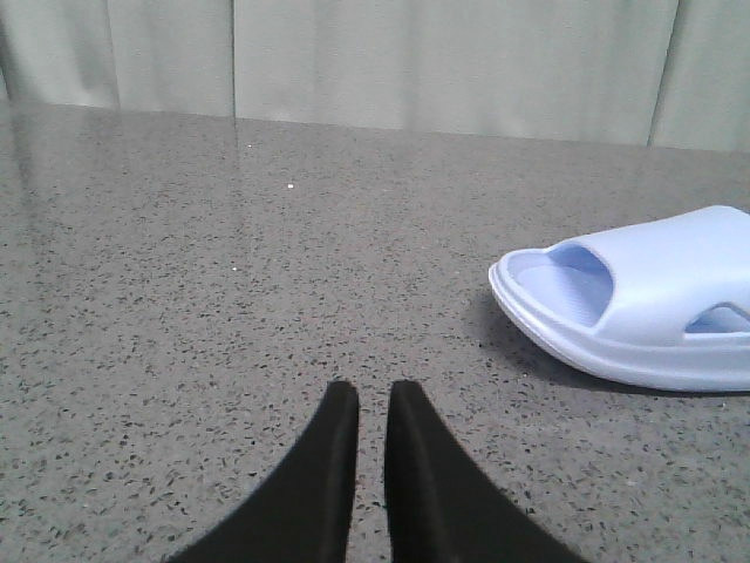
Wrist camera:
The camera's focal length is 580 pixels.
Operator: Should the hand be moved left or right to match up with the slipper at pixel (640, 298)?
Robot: Right
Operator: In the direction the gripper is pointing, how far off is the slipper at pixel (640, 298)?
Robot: About 12.0 cm
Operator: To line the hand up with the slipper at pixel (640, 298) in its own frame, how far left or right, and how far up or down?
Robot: 11.1 cm right and 2.8 cm down
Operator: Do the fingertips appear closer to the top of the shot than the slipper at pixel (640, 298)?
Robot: No
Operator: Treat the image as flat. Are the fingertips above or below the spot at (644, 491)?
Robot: Above
